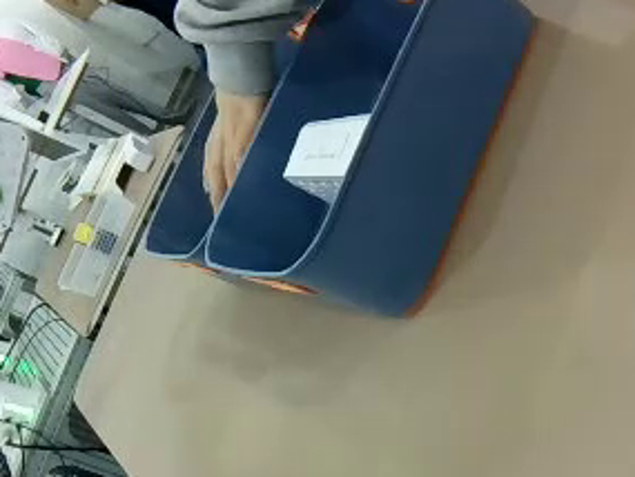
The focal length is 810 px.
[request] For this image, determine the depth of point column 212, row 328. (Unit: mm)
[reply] about 821 mm
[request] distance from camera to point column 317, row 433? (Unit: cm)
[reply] about 57.6 cm
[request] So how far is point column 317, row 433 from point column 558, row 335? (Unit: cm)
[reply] about 22.1 cm
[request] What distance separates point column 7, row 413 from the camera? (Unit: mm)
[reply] about 2119 mm
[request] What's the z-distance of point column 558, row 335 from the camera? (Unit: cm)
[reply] about 42.2 cm
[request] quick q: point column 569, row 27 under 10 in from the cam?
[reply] no
